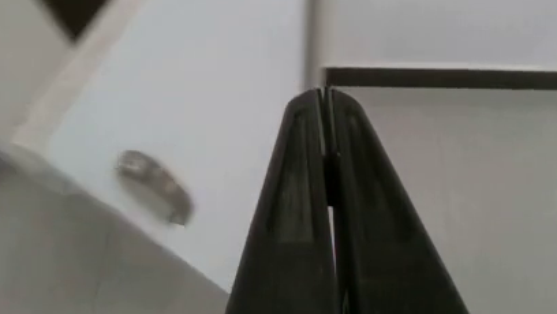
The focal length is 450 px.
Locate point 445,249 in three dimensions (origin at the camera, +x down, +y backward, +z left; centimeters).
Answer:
(18.7, -91.6, -34.1)

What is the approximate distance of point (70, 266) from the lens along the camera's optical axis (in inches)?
37.36

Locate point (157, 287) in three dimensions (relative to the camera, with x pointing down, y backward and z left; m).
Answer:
(0.261, -0.924, 0.243)

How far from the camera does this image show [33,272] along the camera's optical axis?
95.0 centimetres

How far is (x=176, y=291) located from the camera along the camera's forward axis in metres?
0.918

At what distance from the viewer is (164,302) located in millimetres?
912

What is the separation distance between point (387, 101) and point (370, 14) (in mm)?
337

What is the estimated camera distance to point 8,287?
94.0 centimetres

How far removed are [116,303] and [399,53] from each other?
740 mm

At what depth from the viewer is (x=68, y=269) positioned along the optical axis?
948 mm

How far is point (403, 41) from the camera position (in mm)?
799

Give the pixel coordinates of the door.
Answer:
(171, 101)

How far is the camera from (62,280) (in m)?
0.940
